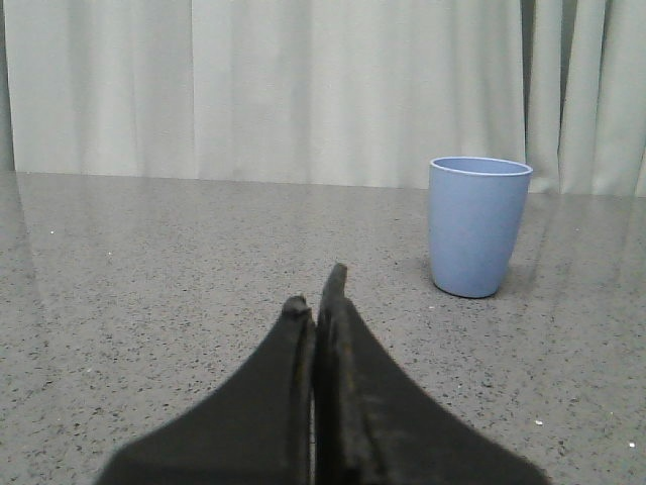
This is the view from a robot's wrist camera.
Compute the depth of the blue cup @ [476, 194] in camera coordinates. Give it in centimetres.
About 37 centimetres.
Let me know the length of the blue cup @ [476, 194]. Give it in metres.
0.12 metres end to end.
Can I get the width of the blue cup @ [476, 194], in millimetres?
Best guess: 69 millimetres.
